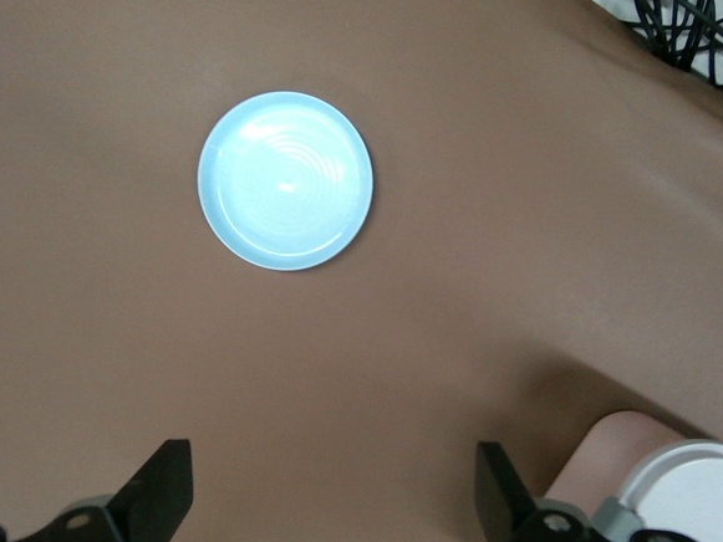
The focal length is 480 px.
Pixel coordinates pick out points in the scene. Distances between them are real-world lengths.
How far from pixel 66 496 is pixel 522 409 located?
0.56 metres

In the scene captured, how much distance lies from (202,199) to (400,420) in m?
0.33

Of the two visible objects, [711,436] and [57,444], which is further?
[57,444]

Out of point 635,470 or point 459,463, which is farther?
point 459,463

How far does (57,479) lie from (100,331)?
0.652ft

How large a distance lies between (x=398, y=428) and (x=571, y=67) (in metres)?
0.43

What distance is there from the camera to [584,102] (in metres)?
0.51

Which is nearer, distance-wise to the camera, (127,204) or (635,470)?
(635,470)

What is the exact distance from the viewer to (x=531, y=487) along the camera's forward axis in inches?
21.63

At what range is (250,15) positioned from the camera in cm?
51.6

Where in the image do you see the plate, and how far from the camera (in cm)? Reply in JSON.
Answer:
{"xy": [285, 180], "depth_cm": 52.5}

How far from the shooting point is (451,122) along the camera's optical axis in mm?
516

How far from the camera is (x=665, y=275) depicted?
20.42 inches

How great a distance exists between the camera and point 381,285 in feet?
1.76

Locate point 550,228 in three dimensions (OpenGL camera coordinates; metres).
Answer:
(0.204, 0.046, -0.521)

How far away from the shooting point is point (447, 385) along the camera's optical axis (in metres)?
0.54

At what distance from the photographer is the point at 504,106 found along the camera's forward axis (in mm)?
511

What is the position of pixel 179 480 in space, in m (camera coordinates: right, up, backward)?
(-0.054, -0.062, -0.140)
